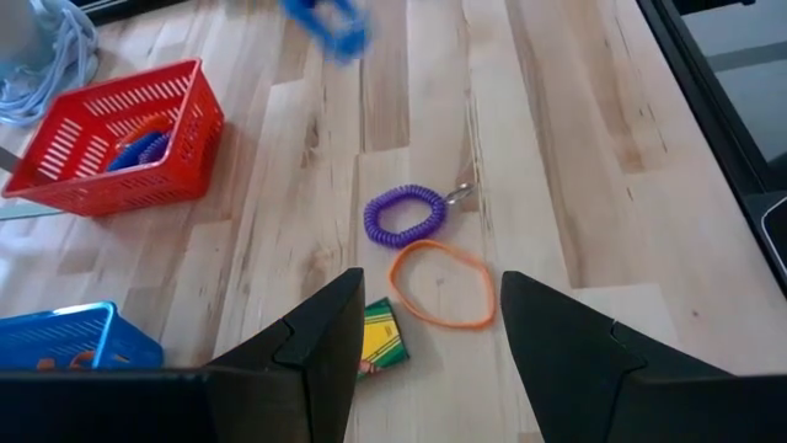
Question: Does reaching the crayon packet at x=381, y=340 mean moving the hand left or right?
Options: left | right
Answer: left

Question: Depth of the crayon packet at x=381, y=340 from the viewer?
Options: 0.318 meters | 0.103 meters | 0.150 meters | 0.219 meters
Answer: 0.219 meters

Question: Please tell me how far I should go up or down in the tool frame to center on the crayon packet at x=381, y=340.
Options: down: 0.079 meters | up: 0.079 meters
Answer: down: 0.079 meters

